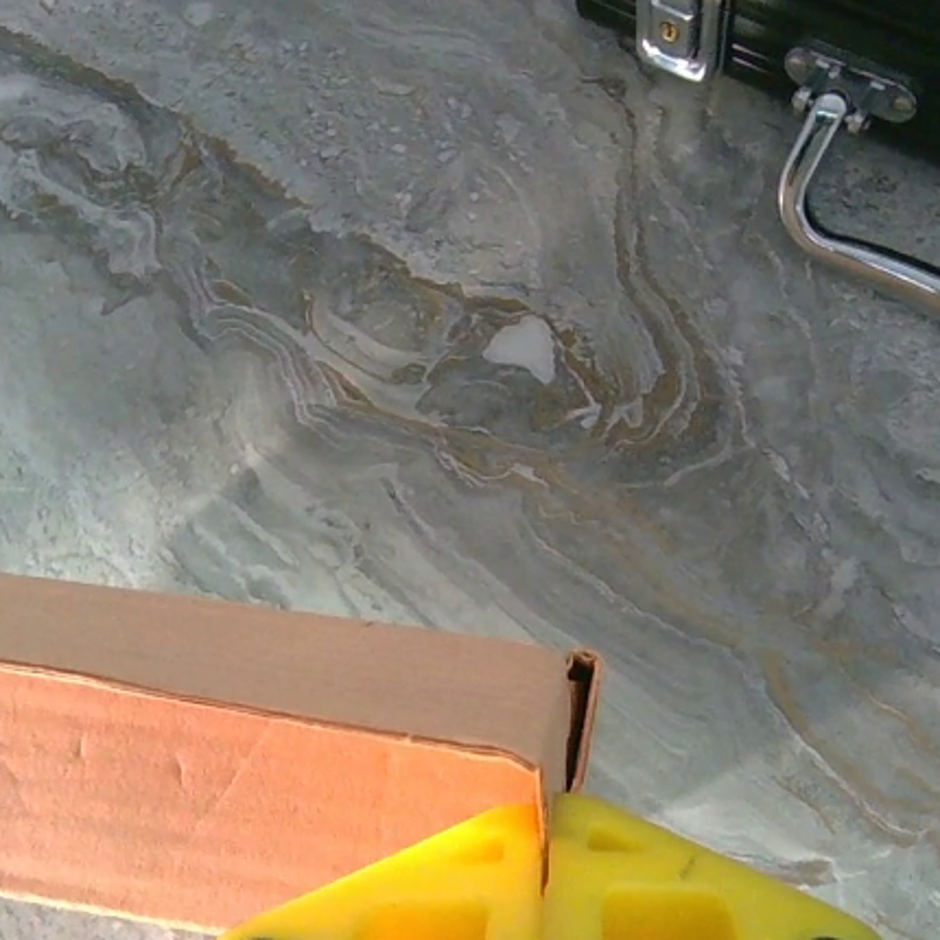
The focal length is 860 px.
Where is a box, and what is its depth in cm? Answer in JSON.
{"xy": [173, 759], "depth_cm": 9.6}
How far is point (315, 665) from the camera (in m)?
0.092
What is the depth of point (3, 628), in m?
0.094
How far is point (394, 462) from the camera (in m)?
0.237
